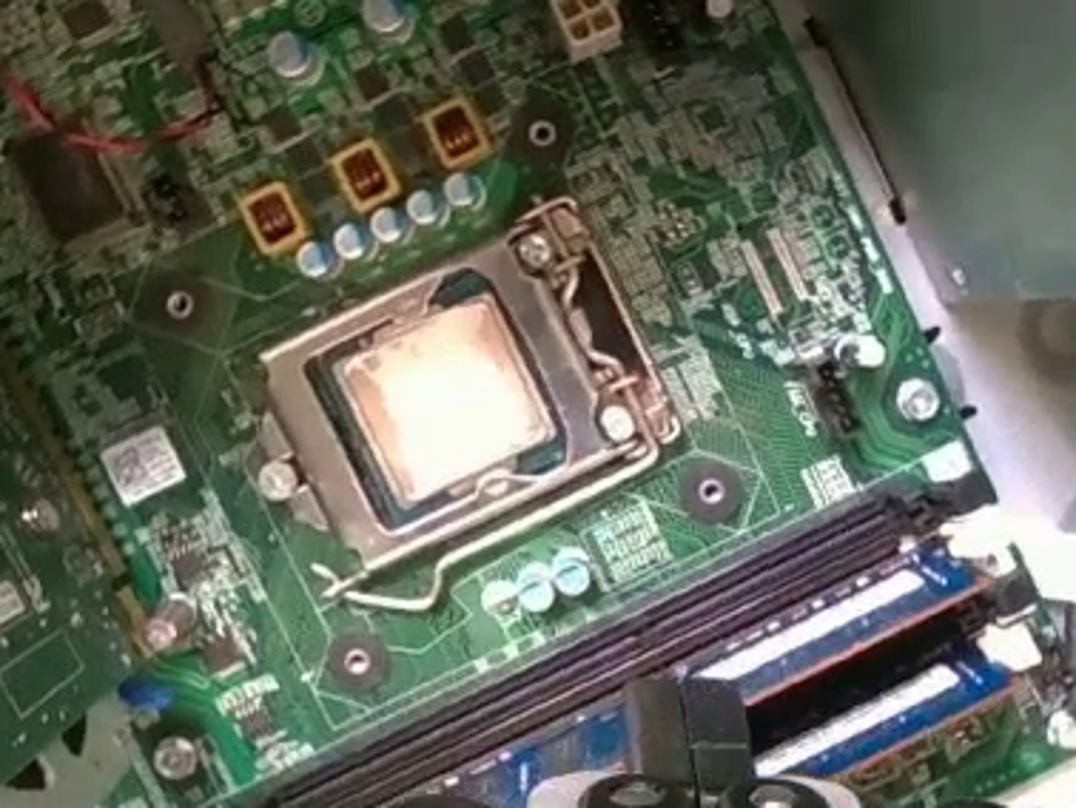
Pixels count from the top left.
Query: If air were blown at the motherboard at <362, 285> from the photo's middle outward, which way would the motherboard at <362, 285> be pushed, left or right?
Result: left
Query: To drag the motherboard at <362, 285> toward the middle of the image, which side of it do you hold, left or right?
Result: right
